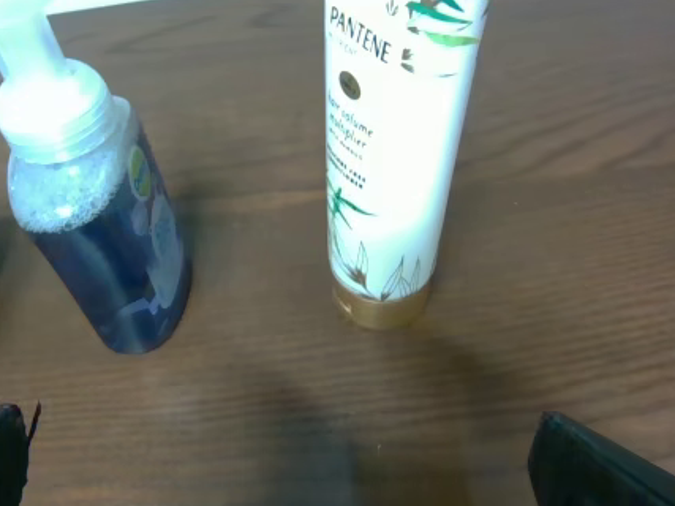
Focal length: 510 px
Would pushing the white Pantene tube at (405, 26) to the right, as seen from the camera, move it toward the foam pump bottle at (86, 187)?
No
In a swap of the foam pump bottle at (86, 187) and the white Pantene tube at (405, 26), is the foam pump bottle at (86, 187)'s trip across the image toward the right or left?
Right
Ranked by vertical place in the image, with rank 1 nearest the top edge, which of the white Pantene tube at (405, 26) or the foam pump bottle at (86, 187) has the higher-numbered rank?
The foam pump bottle
